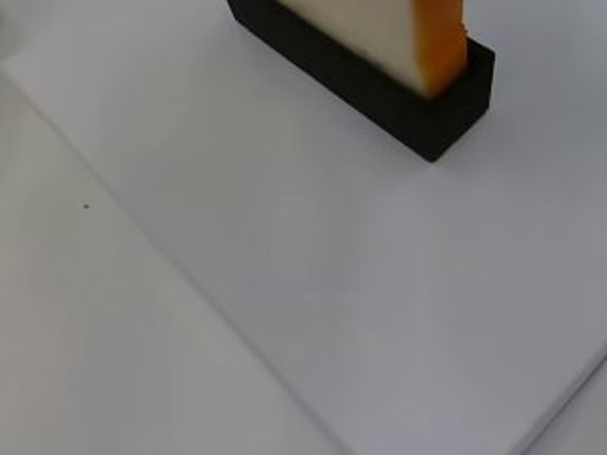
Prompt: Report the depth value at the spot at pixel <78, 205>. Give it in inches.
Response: Around 14.7 in.

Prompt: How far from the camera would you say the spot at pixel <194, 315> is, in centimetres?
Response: I'd estimate 32.1 cm.

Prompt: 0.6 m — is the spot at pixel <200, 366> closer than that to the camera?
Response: Yep

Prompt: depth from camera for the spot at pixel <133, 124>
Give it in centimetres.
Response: It's about 39.0 cm away.

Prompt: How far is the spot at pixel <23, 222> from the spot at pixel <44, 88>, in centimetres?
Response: Around 11.1 cm.

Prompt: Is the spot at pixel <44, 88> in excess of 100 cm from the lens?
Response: Nope

